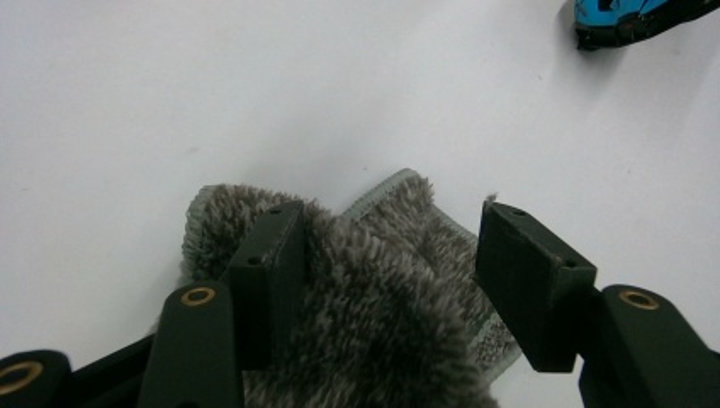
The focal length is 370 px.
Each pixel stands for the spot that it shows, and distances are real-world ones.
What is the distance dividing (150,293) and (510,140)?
0.183m

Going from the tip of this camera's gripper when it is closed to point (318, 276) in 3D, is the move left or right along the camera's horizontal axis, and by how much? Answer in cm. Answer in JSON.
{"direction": "left", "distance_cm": 2.2}

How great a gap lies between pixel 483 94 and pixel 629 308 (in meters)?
0.154

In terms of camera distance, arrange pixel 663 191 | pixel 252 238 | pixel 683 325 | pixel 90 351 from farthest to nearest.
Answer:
pixel 663 191
pixel 90 351
pixel 252 238
pixel 683 325

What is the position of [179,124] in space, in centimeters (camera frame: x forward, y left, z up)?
(17.8, 8.8, 3.9)

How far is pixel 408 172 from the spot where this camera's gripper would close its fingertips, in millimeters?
65

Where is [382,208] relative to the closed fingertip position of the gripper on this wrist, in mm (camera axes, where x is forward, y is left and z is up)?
(45, 0, 6)

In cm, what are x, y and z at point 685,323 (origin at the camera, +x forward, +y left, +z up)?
(6.0, -5.4, -2.0)

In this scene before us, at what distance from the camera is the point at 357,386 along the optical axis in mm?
109

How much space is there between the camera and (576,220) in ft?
0.582

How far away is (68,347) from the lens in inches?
5.71

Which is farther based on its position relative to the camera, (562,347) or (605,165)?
(605,165)

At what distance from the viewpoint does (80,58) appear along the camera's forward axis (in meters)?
0.186

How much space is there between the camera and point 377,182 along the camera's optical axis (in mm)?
176

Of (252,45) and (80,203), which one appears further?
(252,45)

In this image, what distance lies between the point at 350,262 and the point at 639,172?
0.170 m

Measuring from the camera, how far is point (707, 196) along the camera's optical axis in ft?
0.612

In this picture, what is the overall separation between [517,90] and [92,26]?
0.749 feet

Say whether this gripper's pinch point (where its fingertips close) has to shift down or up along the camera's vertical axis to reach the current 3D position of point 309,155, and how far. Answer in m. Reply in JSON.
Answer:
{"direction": "up", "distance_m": 0.031}

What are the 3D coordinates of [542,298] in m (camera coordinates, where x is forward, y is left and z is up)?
(0.074, -0.037, -0.019)

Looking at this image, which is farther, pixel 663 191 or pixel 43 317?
pixel 663 191

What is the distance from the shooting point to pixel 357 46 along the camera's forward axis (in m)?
0.200

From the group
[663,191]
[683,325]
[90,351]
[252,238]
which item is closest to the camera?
[683,325]

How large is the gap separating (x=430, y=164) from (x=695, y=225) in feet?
0.442

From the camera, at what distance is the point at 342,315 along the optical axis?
4.26 inches

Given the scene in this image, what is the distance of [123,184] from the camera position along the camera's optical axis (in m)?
0.167

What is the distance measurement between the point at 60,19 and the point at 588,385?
26.9 cm
